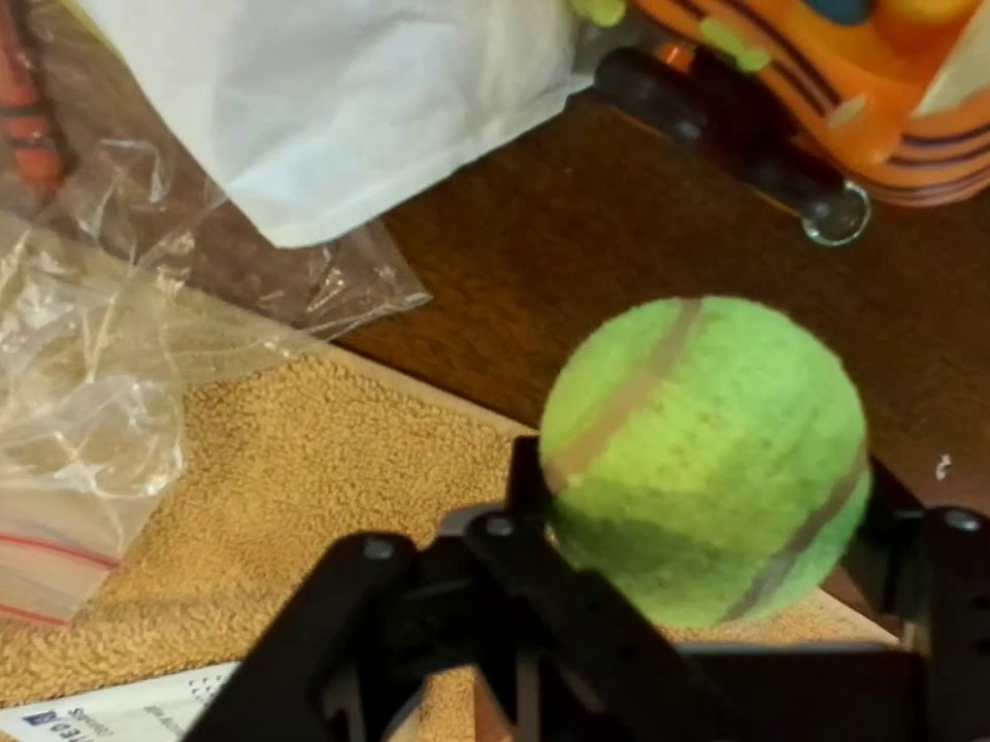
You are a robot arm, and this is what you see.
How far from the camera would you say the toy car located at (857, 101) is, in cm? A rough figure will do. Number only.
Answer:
14
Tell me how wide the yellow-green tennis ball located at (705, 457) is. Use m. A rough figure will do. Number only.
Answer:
0.06
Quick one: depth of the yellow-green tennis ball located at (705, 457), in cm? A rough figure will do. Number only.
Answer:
12
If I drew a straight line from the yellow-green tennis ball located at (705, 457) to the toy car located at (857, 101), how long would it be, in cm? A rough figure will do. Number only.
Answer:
8
